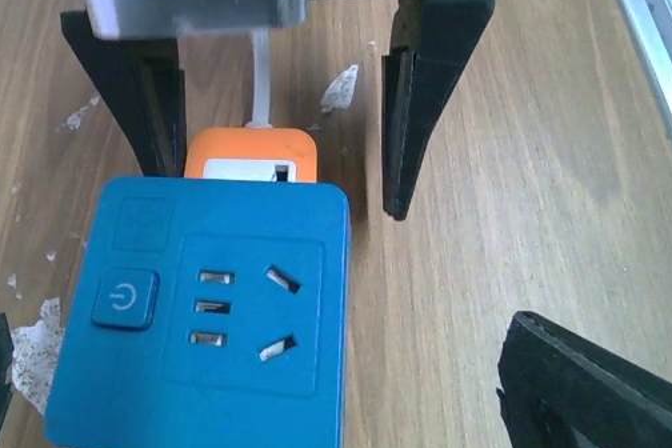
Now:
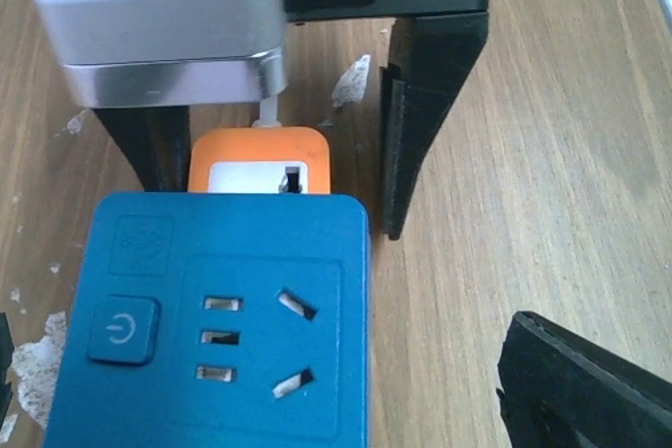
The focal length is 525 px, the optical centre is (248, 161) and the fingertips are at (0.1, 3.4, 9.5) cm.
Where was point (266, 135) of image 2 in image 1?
[257, 135]
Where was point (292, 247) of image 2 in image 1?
[280, 228]
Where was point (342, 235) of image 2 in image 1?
[325, 218]
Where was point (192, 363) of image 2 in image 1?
[187, 329]
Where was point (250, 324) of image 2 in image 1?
[240, 296]
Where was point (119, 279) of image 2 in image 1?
[122, 253]
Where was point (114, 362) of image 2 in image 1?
[116, 326]
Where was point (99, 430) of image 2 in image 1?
[100, 386]
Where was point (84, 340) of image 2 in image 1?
[89, 306]
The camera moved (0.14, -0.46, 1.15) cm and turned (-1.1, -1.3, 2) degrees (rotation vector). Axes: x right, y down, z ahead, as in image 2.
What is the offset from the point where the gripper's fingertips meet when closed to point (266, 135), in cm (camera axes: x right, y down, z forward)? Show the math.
Match in image 1: (257, 135)
Lens distortion: small
Corrected for the turn = (257, 135) rotated by (1.1, 1.3, -2) degrees = (268, 124)
Parallax in y = 124 − 135 = -11 px
Pixels from centre = 124 − 161 = -37 px
Depth = (focal length × move down − pixels from centre × move ahead) / parallax = (525 × (-0.46) − (-37) × 1.15) / (-11) = (-241.5 − (-42.55)) / (-11) = -198.95 / (-11) = 18.1 cm
Right of the camera = (x − centre x) × depth / focal length = (266 − 248) × 18.1 / 525 = 0.6 cm
Down from the camera = (y − centre y) × depth / focal length = (135 − 161) × 18.1 / 525 = -0.9 cm
From the fingertips = (right, down, depth) − fingertips = (0.6, -0.9, 18.1) − (0.1, 3.4, 9.5) = (0.5, -4.3, 8.6) cm
Is that point where the fingertips would close? no
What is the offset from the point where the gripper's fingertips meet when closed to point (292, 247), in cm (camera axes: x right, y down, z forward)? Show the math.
Match in image 1: (280, 228)
Lens distortion: small
Corrected for the turn = (280, 228) rotated by (1.1, 1.3, -2) degrees = (294, 217)
Parallax in y = 217 − 247 = -30 px
Pixels from centre = 217 − 161 = 56 px
Depth = (focal length × move down − pixels from centre × move ahead) / parallax = (525 × (-0.46) − 56 × 1.15) / (-30) = (-241.5 − 64.4) / (-30) = -305.9 / (-30) = 10.2 cm
Right of the camera = (x − centre x) × depth / focal length = (292 − 248) × 10.2 / 525 = 0.9 cm
Down from the camera = (y − centre y) × depth / focal length = (247 − 161) × 10.2 / 525 = 1.7 cm
From the fingertips = (right, down, depth) − fingertips = (0.9, 1.7, 10.2) − (0.1, 3.4, 9.5) = (0.8, -1.7, 0.7) cm
Is that point where the fingertips would close? maybe
